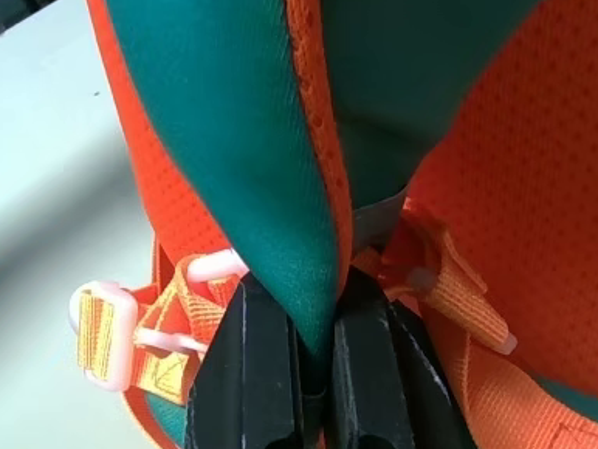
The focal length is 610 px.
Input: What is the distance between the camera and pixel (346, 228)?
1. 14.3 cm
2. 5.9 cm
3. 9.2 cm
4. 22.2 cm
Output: 3
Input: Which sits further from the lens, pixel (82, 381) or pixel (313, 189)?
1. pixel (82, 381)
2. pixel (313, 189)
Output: 1
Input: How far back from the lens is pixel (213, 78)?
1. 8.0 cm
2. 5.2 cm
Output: 1
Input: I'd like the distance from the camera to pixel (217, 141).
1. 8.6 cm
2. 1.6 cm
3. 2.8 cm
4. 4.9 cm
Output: 1
